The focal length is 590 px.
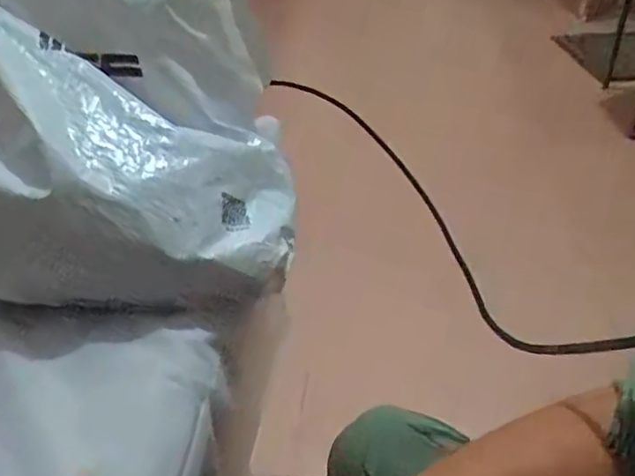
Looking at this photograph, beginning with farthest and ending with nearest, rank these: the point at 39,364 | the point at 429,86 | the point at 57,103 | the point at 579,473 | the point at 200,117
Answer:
1. the point at 429,86
2. the point at 200,117
3. the point at 57,103
4. the point at 39,364
5. the point at 579,473

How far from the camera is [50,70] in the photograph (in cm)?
46.5

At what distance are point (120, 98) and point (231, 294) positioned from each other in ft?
0.608

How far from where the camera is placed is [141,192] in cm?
43.0

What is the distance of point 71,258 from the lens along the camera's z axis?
16.82 inches

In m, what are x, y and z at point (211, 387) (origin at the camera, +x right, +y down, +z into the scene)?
(-0.076, 0.106, 0.421)

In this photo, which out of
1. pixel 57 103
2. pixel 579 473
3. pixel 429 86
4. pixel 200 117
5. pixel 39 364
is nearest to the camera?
pixel 579 473

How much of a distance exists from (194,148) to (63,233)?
0.387 ft

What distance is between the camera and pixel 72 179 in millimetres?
413

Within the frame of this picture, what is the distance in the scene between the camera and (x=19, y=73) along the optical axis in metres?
0.445

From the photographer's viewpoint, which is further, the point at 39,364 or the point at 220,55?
the point at 220,55

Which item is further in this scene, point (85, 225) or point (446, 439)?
point (446, 439)

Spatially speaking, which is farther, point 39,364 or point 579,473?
point 39,364

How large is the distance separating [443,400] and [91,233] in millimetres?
731

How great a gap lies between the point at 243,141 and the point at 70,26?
178 mm

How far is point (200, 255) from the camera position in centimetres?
43.5

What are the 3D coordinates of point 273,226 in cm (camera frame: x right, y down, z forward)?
(-3.6, -1.0, 48.3)

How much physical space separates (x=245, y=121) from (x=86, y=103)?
15.7 centimetres

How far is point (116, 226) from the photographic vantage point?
1.372ft

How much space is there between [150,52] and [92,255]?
0.597ft

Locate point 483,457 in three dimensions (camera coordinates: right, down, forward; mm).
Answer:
(87, 115, 313)

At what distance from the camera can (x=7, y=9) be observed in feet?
1.662

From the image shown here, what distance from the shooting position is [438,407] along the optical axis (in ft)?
3.252
